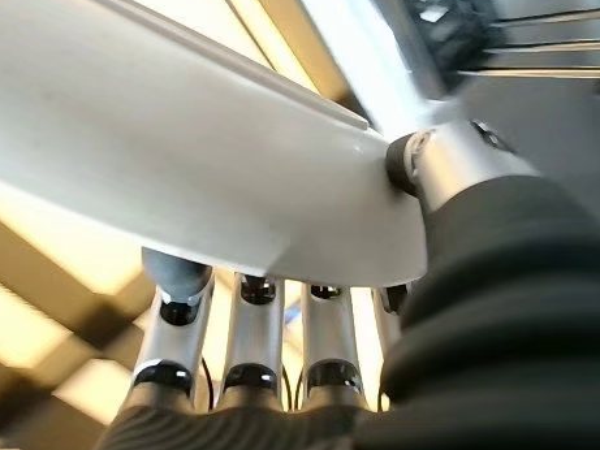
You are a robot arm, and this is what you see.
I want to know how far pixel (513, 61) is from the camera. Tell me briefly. The depth is 36.3 centimeters.
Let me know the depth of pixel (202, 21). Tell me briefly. Close to 40.7 centimeters.
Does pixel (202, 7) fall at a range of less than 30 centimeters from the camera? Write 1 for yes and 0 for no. 0
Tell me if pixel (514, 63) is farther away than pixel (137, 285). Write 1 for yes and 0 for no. 0
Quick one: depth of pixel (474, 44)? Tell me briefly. Maybe 35.6 centimeters.
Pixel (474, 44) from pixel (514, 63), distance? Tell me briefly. Close to 4.1 centimeters.
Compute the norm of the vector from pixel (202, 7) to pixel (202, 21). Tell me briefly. Estimated: 1.4 centimeters.
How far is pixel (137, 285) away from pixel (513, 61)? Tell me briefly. Around 47.6 centimeters, point to point.
